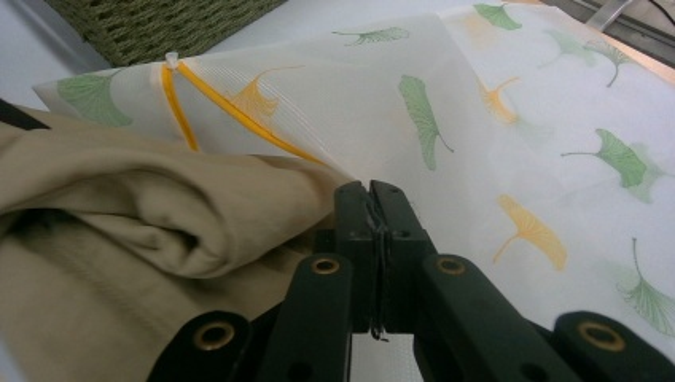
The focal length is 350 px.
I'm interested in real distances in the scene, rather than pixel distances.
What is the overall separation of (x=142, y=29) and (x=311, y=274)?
0.937ft

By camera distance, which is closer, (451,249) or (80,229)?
(80,229)

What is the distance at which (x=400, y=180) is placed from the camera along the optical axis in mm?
242

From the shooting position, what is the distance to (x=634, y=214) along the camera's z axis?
9.68 inches

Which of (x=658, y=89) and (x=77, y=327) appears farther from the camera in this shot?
(x=658, y=89)

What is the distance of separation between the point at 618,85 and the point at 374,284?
1.120 ft

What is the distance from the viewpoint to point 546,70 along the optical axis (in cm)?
30.7

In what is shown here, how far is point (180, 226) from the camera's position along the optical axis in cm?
12.5

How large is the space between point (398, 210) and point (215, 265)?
73 millimetres

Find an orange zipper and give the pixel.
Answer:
[242,116]

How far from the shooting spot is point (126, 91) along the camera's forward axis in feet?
0.713

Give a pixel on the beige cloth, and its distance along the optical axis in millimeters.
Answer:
(120,239), 134 millimeters

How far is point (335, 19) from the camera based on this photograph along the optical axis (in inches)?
13.28

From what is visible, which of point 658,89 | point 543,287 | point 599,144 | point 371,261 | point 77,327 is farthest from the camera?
point 658,89

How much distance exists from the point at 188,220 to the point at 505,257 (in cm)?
19.9

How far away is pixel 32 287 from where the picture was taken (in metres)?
0.131

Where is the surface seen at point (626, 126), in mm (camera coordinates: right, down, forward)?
(237, -52, 281)

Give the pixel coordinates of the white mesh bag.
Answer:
(492, 120)

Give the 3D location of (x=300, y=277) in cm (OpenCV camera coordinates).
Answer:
(-0.7, 1.7, 6.8)

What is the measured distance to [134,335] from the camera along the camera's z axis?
0.128m
